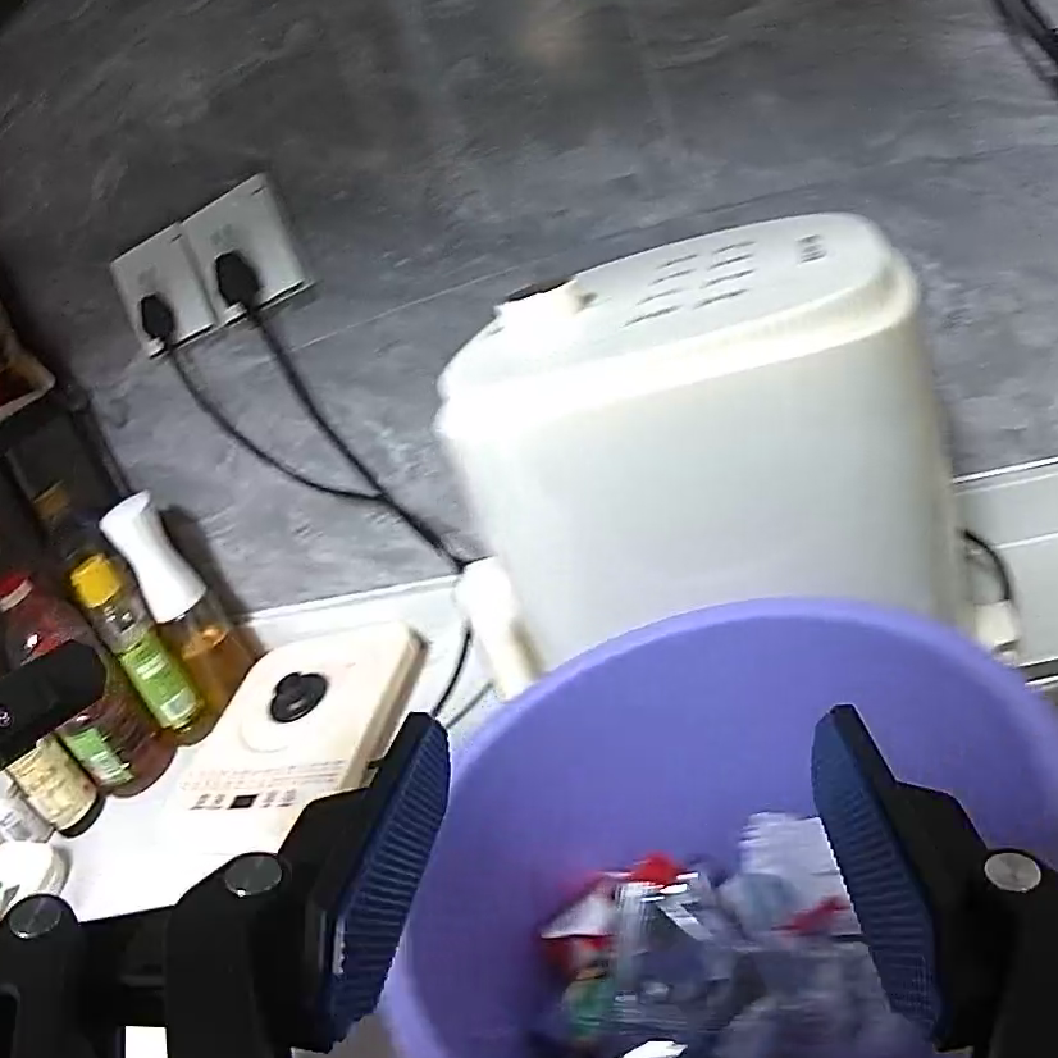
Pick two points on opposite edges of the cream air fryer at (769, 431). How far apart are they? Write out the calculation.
True size ≈ 18.7 cm
Opposite edges: (456, 470), (941, 411)
Apparent size = √((941 - 456)² + (470 - 411)²) = 489 px
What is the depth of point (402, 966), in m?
0.182
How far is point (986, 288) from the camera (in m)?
0.432
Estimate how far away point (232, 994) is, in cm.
5.7
